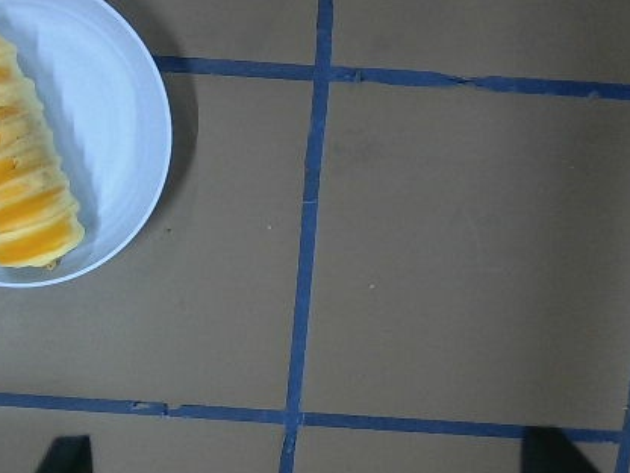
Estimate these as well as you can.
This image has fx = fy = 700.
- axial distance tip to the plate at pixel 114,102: 12.0 inches
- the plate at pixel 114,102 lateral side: left
